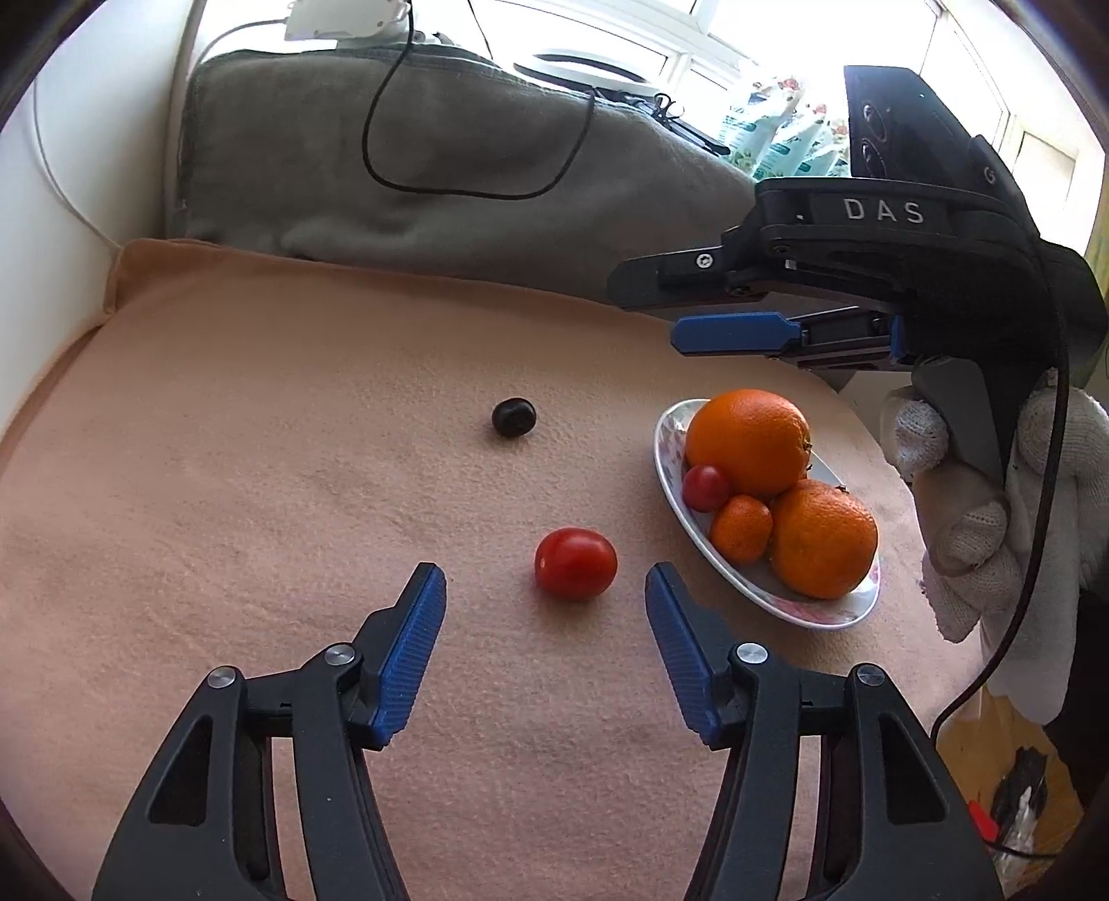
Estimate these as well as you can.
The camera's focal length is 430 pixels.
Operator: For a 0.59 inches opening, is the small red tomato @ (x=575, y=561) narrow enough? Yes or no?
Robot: no
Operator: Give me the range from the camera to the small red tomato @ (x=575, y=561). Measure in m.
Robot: 0.161 meters
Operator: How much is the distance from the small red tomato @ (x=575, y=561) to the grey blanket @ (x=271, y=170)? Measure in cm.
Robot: 36.1 centimeters
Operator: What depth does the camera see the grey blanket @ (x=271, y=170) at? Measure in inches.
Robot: 8.9 inches
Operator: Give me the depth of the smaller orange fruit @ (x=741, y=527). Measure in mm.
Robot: 195 millimeters
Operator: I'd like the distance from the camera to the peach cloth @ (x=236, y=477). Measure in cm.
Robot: 15.7 centimeters
